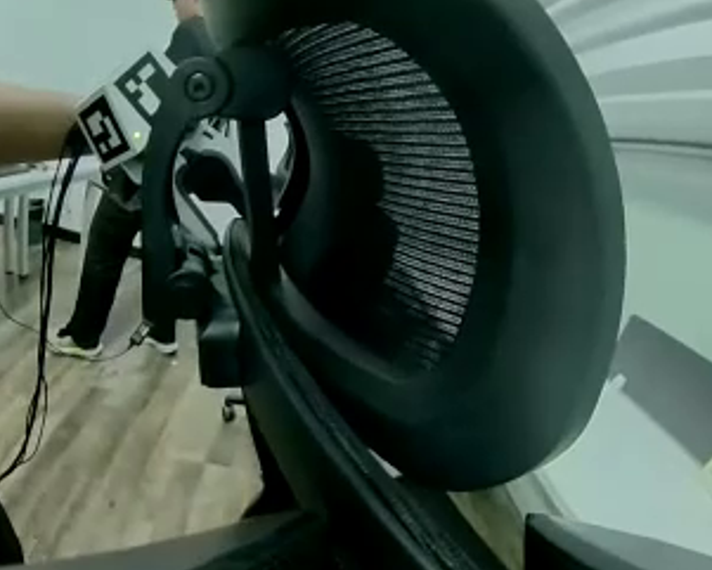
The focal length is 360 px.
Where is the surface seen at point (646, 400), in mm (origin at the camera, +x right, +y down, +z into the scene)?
(869, 329, 813)

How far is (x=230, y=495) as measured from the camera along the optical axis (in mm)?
1086

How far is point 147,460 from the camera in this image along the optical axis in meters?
1.15

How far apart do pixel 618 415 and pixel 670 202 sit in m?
0.98

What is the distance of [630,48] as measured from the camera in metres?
1.07

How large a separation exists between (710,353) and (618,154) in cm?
113.0

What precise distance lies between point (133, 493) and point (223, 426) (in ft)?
1.43

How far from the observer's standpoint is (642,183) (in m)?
1.30

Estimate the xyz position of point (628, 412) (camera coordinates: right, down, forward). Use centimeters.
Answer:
(79.0, 35.8, 80.8)

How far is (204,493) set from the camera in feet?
3.52

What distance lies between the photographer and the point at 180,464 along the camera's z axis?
1165 millimetres

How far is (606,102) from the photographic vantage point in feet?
4.72

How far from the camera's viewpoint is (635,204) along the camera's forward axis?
1.32 metres

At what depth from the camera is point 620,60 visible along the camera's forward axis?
1.18m

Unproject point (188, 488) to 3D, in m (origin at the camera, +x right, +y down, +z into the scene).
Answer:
(-0.599, 0.659, 1.078)
